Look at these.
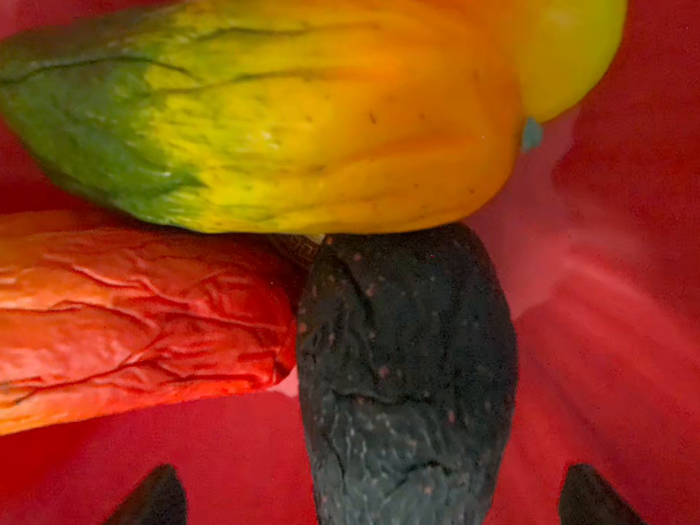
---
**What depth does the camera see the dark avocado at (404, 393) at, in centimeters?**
9.7

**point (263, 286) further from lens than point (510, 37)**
yes

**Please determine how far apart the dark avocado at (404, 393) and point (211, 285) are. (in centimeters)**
5.1

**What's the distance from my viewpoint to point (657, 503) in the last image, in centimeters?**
11.6

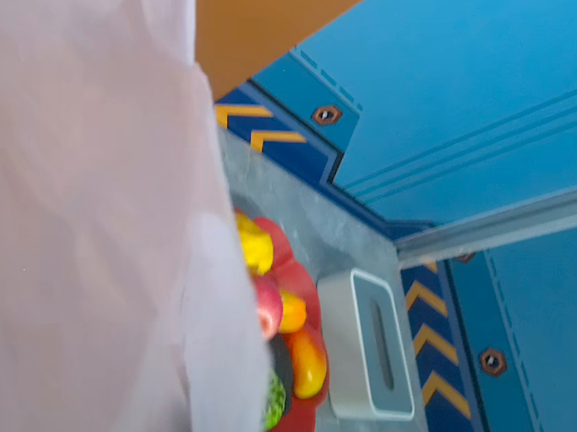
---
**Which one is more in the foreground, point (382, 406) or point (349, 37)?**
point (349, 37)

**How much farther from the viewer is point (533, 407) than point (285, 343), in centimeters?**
32.2

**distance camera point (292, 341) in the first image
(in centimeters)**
13.0

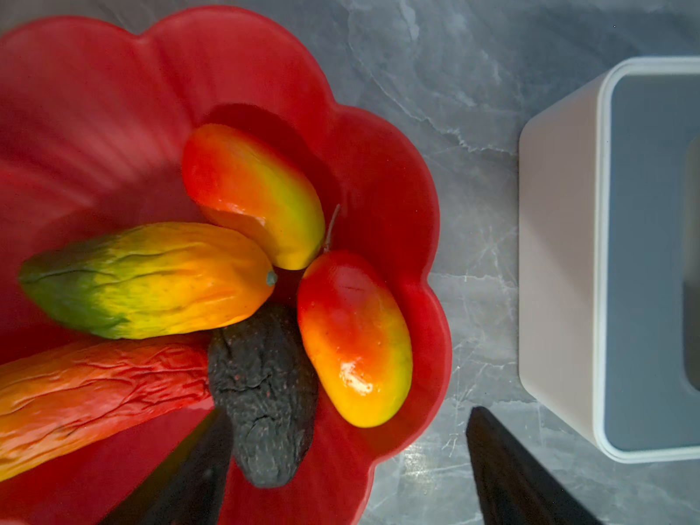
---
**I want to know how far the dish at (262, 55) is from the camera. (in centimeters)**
13.2

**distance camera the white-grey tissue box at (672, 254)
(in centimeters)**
13.8

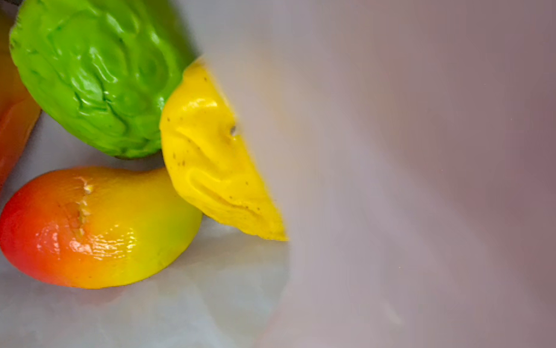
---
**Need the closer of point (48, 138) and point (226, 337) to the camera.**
point (226, 337)

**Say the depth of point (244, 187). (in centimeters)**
14.4

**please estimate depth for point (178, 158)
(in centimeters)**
14.9

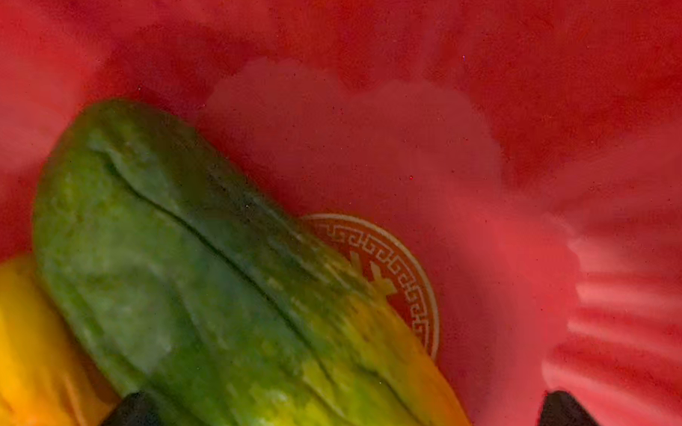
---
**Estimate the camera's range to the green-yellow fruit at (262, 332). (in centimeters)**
10.0

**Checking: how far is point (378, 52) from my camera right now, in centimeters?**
11.4

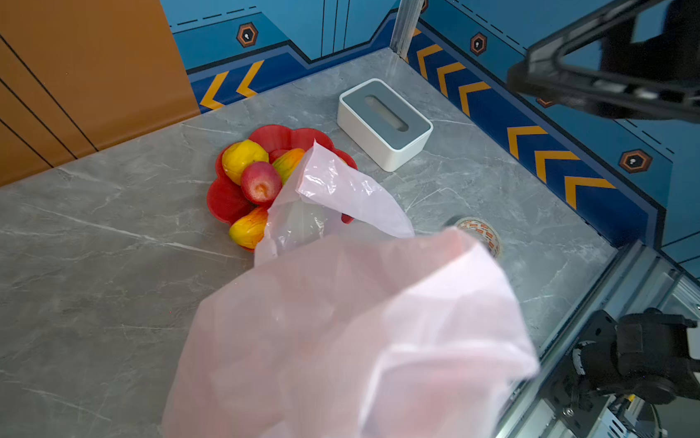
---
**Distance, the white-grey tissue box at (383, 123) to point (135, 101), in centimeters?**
47.4

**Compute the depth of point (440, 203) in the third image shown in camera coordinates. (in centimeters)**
18.9

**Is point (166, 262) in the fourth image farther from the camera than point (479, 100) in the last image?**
no

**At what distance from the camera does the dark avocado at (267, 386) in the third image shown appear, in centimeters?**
13.9

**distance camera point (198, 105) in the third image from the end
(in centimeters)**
14.6

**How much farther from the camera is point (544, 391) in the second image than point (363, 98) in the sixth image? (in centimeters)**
29.1

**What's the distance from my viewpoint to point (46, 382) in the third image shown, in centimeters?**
13.0

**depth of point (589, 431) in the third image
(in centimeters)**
14.7

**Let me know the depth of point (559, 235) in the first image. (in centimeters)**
13.7

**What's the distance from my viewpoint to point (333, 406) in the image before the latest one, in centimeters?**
9.9

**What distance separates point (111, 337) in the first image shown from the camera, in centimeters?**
11.2

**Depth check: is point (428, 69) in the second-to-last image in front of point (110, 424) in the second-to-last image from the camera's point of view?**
no

